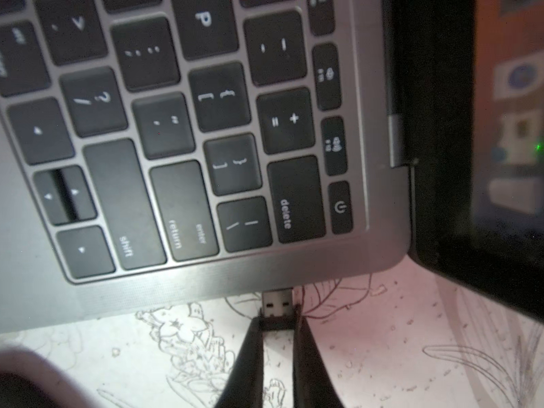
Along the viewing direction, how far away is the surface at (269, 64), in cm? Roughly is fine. Close to 7 centimeters.
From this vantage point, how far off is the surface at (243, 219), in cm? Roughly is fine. Close to 8 centimeters.
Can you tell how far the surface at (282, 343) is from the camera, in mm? Close to 100 millimeters.
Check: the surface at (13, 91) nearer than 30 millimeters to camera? no
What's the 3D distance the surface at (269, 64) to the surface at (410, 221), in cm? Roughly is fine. 7 centimeters or so.
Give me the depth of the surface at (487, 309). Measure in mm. I'd estimate 95 millimeters.
